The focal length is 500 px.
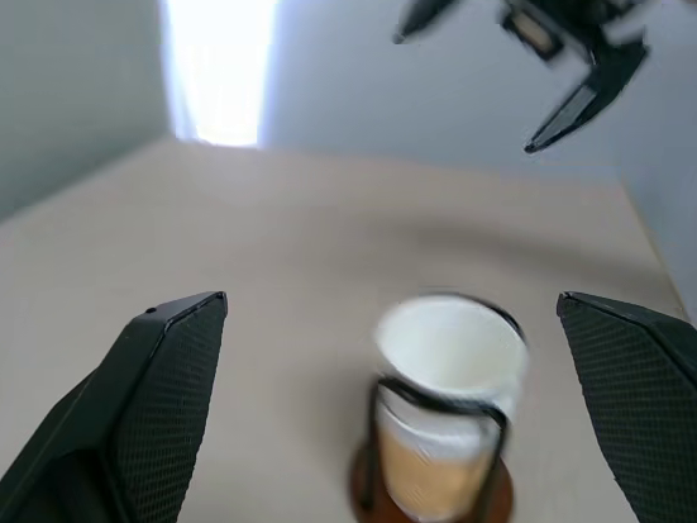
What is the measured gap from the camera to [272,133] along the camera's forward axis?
36.21 inches

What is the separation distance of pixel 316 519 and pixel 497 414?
5.15 inches

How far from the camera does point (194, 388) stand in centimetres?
8.3

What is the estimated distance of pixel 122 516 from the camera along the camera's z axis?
0.061 metres

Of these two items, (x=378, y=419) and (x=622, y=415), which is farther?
(x=378, y=419)

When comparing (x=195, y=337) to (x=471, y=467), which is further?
(x=471, y=467)

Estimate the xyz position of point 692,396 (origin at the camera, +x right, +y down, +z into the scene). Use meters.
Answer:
(0.045, 0.018, 0.066)

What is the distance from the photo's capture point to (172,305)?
0.088 metres

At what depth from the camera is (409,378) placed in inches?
9.41

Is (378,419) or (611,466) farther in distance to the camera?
(378,419)

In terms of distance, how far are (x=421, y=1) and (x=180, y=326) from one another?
258 mm

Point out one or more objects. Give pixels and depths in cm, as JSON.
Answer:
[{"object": "cups", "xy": [448, 394], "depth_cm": 21.1}]

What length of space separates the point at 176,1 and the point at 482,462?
2.983 feet

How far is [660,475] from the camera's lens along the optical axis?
0.236ft

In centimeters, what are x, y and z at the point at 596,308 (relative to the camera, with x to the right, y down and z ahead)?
(4.5, 0.9, 9.1)

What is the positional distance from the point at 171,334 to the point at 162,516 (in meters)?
0.026

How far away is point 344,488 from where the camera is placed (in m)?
0.292

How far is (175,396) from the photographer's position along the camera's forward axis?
7.4cm
